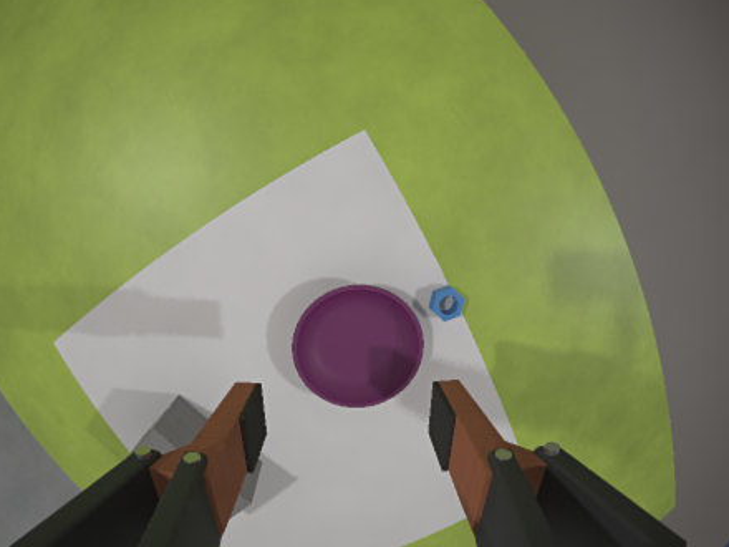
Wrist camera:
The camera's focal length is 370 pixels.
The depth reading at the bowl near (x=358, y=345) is 23.4cm.
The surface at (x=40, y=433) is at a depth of 23.0cm.
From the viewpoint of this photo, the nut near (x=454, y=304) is 23.5cm away.
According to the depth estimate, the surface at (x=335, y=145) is 21.6cm from the camera.
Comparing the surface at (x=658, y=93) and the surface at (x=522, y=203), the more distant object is the surface at (x=658, y=93).
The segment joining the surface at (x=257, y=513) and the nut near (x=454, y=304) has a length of 23.6cm.
